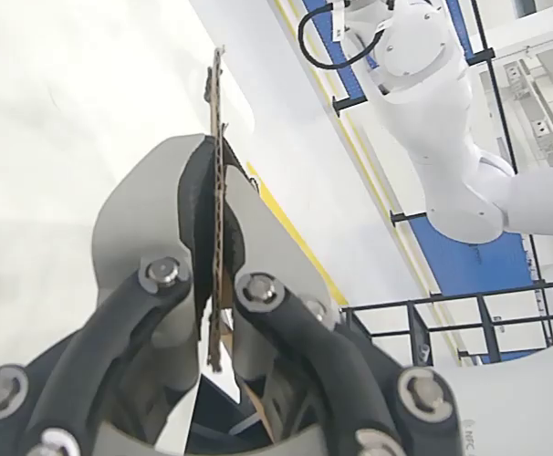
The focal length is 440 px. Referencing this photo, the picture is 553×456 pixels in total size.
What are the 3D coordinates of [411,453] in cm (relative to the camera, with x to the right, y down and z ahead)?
(2.0, 3.3, 7.0)

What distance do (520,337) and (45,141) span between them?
3.933m

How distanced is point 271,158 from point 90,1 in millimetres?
1895

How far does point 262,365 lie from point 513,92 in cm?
621.8

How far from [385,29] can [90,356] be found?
0.427 meters

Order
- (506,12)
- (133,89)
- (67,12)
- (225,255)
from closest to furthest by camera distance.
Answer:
(225,255) < (67,12) < (133,89) < (506,12)

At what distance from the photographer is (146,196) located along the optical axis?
106 mm

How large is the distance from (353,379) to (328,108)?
3.603 meters

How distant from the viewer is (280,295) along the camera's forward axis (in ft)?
0.302

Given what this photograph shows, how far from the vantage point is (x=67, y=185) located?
35.5 cm

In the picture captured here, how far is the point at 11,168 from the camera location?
306mm

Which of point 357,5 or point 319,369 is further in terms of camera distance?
point 357,5

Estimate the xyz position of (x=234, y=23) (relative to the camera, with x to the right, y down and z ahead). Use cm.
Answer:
(-22.0, -110.2, 224.1)

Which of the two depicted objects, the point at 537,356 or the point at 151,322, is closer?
the point at 151,322

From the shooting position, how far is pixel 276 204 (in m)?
2.216

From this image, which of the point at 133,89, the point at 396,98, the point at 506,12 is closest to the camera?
the point at 133,89

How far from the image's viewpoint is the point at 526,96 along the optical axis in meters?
5.406

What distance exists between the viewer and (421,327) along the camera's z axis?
8.445ft

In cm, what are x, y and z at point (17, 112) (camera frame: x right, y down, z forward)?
(-20.7, -9.1, 31.8)

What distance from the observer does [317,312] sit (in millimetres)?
92

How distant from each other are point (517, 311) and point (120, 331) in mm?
3850

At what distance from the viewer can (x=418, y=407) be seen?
7.8 cm

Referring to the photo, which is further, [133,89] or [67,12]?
[133,89]
